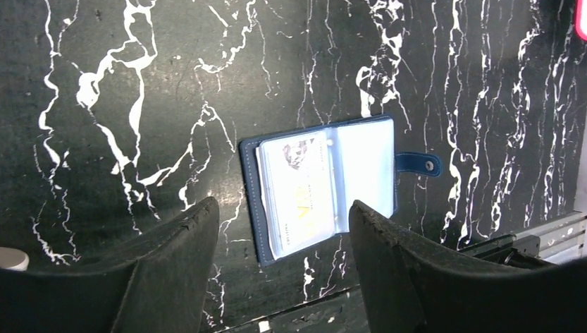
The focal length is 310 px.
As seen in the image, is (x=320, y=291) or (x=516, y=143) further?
(x=516, y=143)

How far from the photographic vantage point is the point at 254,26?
22.4cm

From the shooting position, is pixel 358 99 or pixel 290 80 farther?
pixel 358 99

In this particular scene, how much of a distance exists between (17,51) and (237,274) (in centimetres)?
19.8

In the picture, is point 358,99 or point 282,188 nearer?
point 282,188

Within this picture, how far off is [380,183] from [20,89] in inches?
10.56

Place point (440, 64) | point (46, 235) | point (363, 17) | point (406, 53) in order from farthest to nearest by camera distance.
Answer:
point (440, 64) > point (406, 53) > point (363, 17) > point (46, 235)

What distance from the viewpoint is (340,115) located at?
0.273m

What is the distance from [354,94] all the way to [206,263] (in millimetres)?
207

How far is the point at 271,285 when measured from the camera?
0.259 m

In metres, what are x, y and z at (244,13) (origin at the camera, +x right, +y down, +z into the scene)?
(-0.036, -0.111, 0.219)

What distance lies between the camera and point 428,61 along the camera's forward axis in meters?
0.323

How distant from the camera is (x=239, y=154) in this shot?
0.755ft

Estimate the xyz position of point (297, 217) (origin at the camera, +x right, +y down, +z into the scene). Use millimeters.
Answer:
(3, 42, 249)

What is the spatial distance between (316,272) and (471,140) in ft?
0.847

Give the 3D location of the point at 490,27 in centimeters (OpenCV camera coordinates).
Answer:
(24.1, -16.9, 37.4)

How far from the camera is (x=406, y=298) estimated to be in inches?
3.08

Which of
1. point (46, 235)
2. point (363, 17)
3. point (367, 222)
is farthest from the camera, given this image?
point (363, 17)

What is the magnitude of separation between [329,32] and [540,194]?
470 mm

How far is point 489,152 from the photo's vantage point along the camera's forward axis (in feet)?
1.330

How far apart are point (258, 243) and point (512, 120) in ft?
1.315

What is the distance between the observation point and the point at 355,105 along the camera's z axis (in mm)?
281

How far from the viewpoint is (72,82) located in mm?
173
